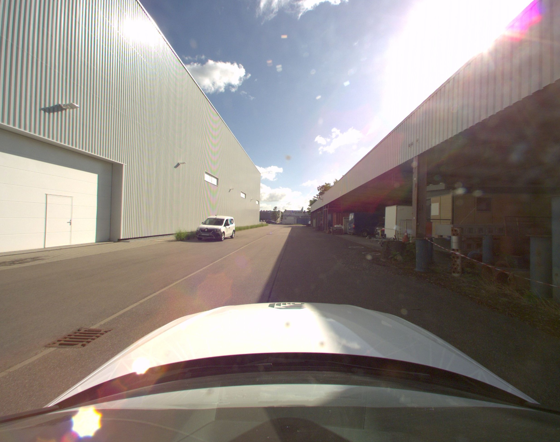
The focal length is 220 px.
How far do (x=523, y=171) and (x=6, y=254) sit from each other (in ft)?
84.5

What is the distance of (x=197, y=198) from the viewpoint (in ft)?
73.1

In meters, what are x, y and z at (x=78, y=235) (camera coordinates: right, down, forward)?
(-9.83, 0.68, 10.91)

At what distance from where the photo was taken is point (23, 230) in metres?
8.71

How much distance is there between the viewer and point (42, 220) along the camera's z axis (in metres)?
9.35

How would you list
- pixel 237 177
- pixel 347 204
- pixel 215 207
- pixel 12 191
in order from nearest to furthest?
1. pixel 12 191
2. pixel 215 207
3. pixel 237 177
4. pixel 347 204

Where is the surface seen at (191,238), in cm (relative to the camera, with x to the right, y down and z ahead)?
(-646, 124, 1624)

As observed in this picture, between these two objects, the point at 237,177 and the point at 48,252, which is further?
the point at 237,177

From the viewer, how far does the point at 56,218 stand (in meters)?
9.88

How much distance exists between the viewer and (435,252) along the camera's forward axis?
293 inches

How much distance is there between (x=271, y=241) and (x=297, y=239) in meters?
2.32

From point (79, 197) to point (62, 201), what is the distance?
82cm

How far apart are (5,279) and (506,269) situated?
37.0 ft

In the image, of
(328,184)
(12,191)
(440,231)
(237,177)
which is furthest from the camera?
(328,184)

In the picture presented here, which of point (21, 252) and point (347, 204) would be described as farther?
point (347, 204)

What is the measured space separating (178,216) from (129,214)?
5490 mm

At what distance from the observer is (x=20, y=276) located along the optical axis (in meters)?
5.48

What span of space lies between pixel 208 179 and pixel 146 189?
1111 centimetres

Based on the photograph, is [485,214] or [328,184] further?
[328,184]

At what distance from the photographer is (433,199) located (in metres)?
10.1

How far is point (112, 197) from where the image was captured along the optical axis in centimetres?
1267

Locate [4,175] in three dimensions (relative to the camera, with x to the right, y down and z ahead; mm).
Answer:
(-9974, -1638, 8135)

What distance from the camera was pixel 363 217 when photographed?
20481 mm
